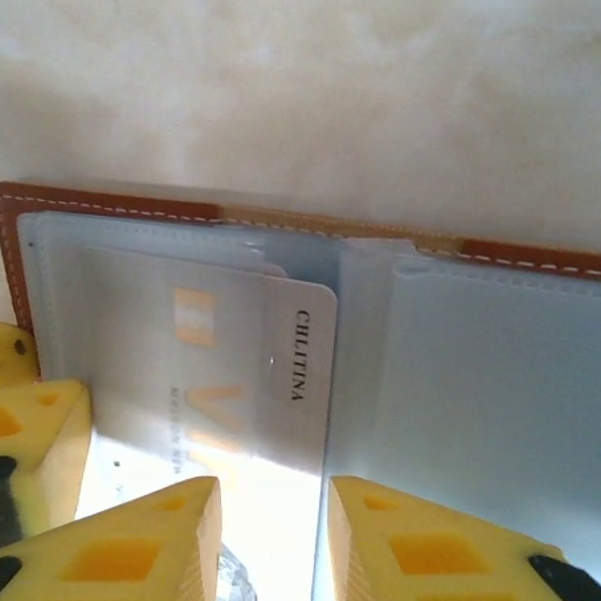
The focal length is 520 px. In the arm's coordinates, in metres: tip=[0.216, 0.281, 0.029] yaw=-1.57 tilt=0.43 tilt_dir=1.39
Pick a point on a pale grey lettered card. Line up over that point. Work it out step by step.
Pale grey lettered card: at (232, 366)
Spot straight below the gripper: (295, 468)
Offset right in the picture ≈ -0.014 m
Offset up in the picture ≈ 0.020 m
Picture right, in the arm's axes = (cos(yaw), sin(yaw)) = (cos(-1.57), sin(-1.57)) = (0.001, -1.000)
Picture up, in the arm's axes = (-sin(yaw), cos(yaw)) = (1.000, 0.001)
Move = offset right × picture right + offset up × picture up = -0.014 × (0.001, -1.000) + 0.020 × (1.000, 0.001) = (0.020, 0.014) m
New position = tip + move = (0.216, 0.281) + (0.020, 0.014) = (0.236, 0.295) m
Distance to move = √(0.020² + 0.014²) = 0.024 m
Lined up before the move (within 0.02 m)? 0.024 ≥ 0.02, so no
